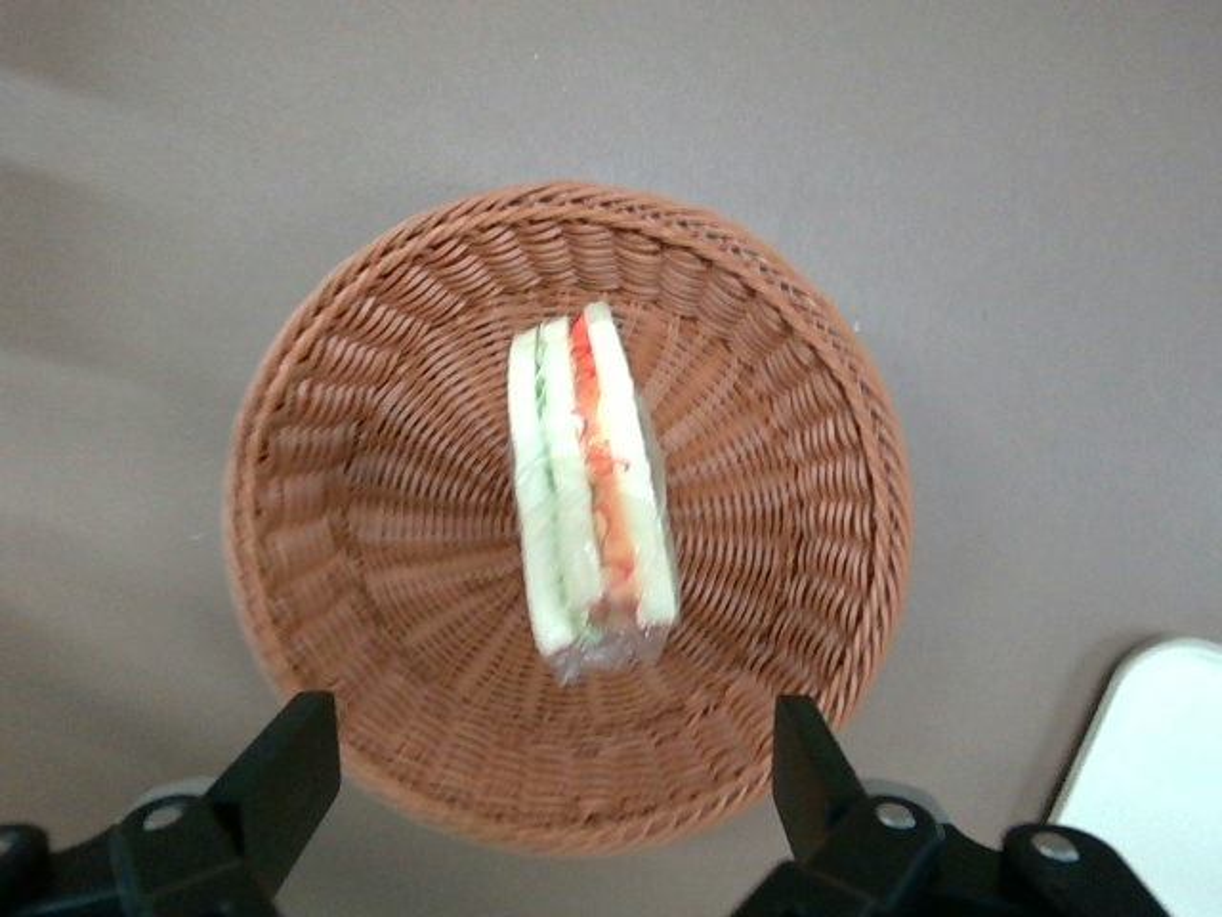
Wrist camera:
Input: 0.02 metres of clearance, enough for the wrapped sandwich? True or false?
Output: false
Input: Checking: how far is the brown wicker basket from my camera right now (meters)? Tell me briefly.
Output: 0.359 metres, roughly.
